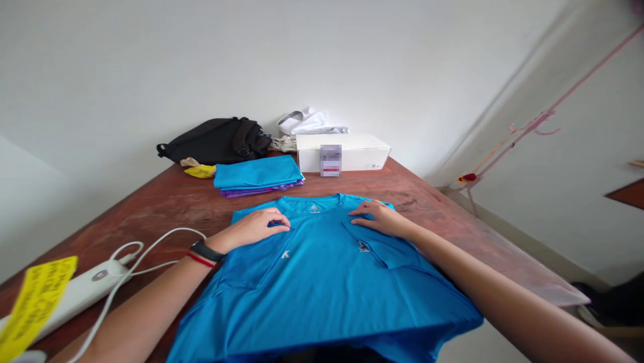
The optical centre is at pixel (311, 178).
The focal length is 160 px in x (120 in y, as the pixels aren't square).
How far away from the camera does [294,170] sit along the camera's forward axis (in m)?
0.501

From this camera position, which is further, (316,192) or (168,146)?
(168,146)

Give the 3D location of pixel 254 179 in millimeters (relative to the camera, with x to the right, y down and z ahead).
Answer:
(-166, 2, 451)

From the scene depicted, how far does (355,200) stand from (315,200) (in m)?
0.120

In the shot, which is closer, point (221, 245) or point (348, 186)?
point (221, 245)

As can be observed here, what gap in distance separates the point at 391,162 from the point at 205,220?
74.2cm

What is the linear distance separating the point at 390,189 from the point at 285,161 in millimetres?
381

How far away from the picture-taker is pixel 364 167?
61.1 centimetres

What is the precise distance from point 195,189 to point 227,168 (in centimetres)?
17.2

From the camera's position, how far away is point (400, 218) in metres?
0.324

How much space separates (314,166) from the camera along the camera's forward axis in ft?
1.845

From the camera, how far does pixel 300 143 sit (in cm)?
59.3

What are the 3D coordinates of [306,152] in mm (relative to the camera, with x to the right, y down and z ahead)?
(-20, -124, 540)

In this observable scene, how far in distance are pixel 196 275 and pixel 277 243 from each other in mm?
144

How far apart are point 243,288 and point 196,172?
52.4 centimetres

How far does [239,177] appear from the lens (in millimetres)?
443

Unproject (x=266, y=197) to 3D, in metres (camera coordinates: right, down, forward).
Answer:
(-0.139, 0.073, 0.481)

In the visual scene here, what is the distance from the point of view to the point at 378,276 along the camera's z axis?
287mm

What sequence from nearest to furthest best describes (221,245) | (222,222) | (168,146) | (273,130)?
(221,245), (222,222), (168,146), (273,130)

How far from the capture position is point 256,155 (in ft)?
1.976

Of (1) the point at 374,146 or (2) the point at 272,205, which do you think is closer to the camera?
(2) the point at 272,205

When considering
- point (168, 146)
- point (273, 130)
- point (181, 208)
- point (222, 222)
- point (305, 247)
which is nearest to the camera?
point (305, 247)

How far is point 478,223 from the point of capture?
0.405m
